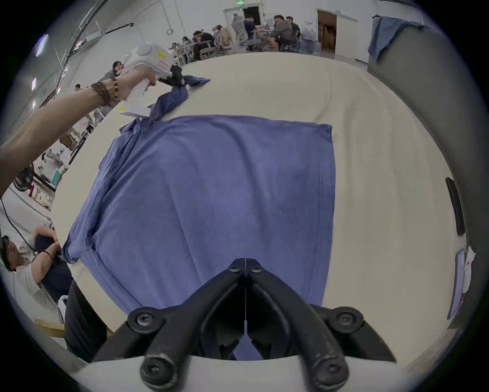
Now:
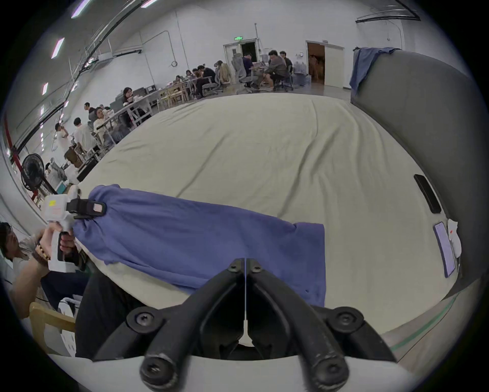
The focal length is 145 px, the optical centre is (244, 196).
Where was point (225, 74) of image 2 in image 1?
[225, 39]
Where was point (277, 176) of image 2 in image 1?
[263, 163]
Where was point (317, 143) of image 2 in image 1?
[332, 110]
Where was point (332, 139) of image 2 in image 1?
[353, 108]
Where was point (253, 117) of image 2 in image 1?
[244, 74]
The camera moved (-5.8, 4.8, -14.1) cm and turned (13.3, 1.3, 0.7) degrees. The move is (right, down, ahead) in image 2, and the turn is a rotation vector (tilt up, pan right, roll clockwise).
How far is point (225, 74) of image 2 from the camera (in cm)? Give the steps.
In image 1: (225, 39)
Lens distortion: too large to triangulate
Estimated depth ≈ 406.7 cm
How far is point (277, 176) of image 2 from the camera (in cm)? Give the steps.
In image 1: (263, 163)
Lens distortion: small
With the camera's turn undone = (263, 163) rotated by (-13.3, -1.3, -0.7) degrees = (259, 197)
Parallax in y = 197 − 176 = 21 px
Pixels from centre = 197 − 196 = 1 px
Depth = (focal length × move down − pixels from centre × move ahead) / parallax = (145 × 4.8 − 1 × (-14.1)) / 21 = (696 − (-14.1)) / 21 = 710.1 / 21 = 33.8 cm
